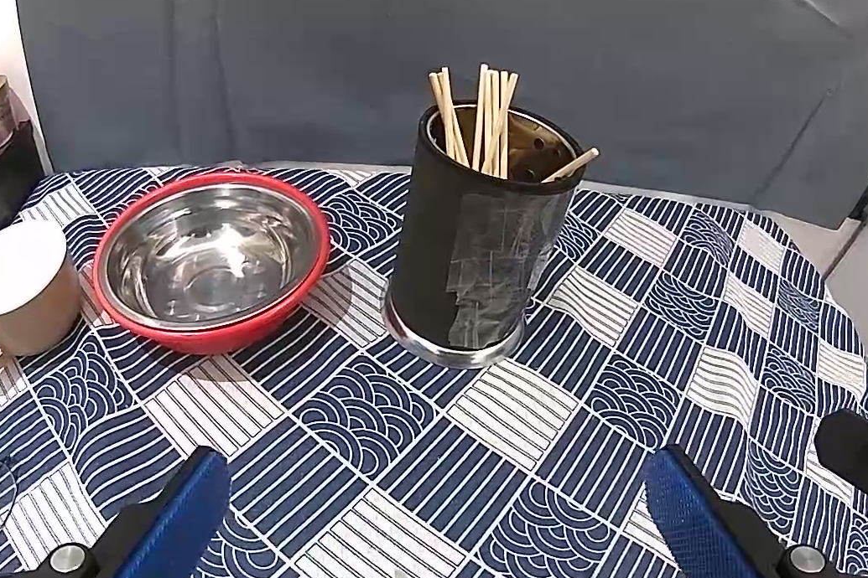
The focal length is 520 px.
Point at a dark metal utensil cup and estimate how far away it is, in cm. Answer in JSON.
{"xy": [476, 238], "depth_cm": 29.9}
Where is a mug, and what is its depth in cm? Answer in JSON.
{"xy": [19, 283], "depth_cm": 27.7}
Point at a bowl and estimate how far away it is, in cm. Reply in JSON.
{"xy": [215, 256], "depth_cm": 38.8}
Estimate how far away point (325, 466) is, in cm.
31.2
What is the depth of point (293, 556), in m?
0.268
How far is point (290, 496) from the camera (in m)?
0.294
